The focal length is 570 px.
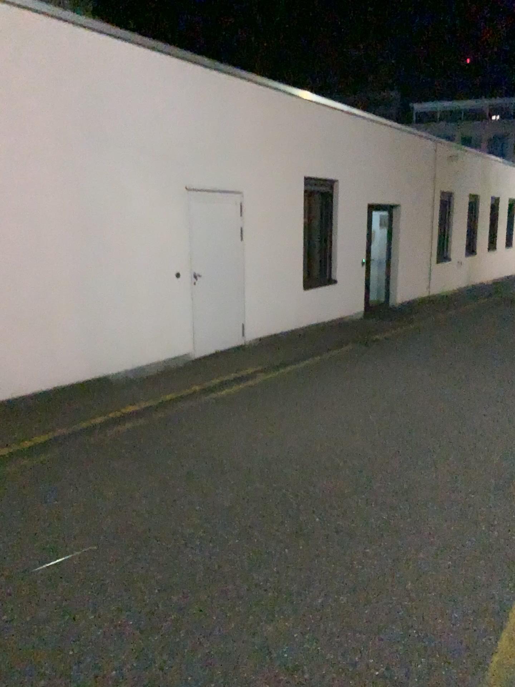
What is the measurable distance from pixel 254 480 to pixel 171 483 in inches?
20.9

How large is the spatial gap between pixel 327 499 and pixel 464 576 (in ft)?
3.16

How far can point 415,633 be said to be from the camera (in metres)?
2.24

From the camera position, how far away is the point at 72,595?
2504 mm

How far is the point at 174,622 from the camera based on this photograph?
231 centimetres

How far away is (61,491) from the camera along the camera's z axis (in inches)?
140

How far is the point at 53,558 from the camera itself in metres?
2.80

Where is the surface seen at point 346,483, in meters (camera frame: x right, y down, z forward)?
(0.57, 0.93, 3.63)

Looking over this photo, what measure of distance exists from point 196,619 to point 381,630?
74 centimetres

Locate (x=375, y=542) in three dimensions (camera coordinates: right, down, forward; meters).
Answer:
(0.61, 1.05, 2.91)

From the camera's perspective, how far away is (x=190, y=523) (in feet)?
10.3

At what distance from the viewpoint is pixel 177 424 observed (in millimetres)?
4789

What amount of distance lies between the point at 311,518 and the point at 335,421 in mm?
1691

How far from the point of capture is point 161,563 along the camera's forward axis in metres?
2.74

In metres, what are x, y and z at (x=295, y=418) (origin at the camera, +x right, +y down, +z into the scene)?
(0.33, 0.70, 4.88)

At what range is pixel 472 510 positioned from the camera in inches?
128
